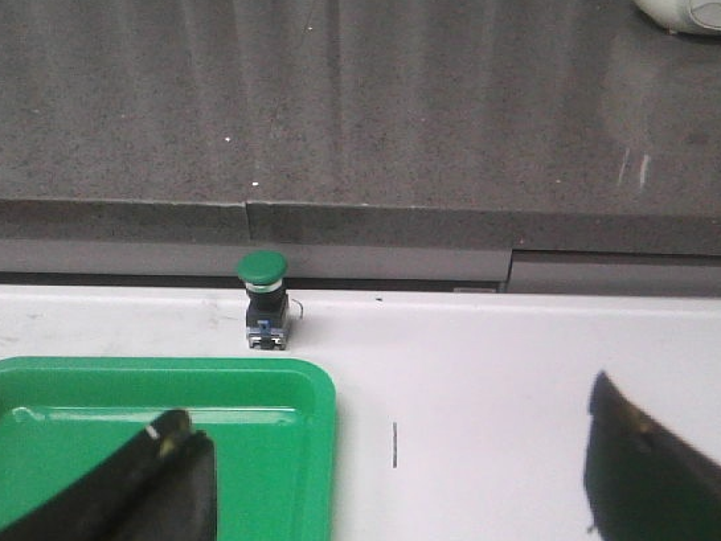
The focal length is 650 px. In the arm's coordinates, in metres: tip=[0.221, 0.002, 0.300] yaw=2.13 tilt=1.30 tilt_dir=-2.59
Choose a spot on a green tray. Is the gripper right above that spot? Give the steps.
Green tray: at (44, 417)
Going straight down, the gripper lands: below the image
Offset right in the image ≈ -0.250 m
Offset up in the image ≈ 0.245 m
Image right, in the arm's axes = (cos(yaw), sin(yaw)) = (cos(2.13), sin(2.13)) = (-0.531, 0.848)
Image up, in the arm's axes = (-sin(yaw), cos(yaw)) = (-0.848, -0.531)
Move = offset right · image right + offset up · image up = -0.250 · (-0.531, 0.848) + 0.245 · (-0.848, -0.531) = (-0.075, -0.342) m
Goal = tip + move = (0.221, 0.002) + (-0.075, -0.342) = (0.146, -0.340) m
Length of the move = √((-0.075)² + (-0.342)²) = 0.350 m
Lined up (within 0.02 m)? 0.350 ≥ 0.02, so no
